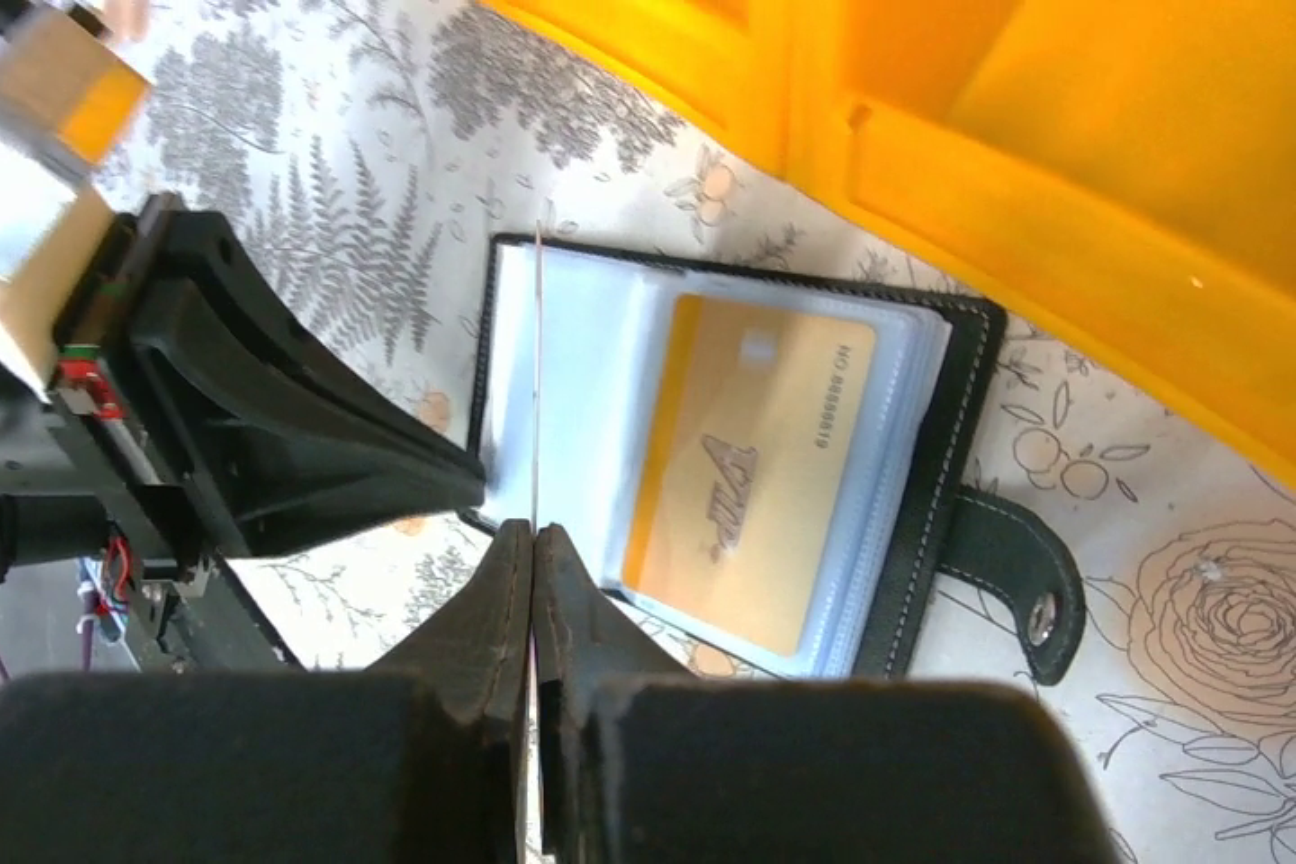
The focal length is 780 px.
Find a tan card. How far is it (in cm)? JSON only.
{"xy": [764, 378], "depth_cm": 19.8}
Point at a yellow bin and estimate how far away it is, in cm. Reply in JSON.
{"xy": [1050, 135], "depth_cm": 16.2}
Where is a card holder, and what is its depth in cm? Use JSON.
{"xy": [969, 535], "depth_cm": 17.7}
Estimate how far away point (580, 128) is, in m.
0.248
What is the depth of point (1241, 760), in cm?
14.9
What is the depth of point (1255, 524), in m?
0.146
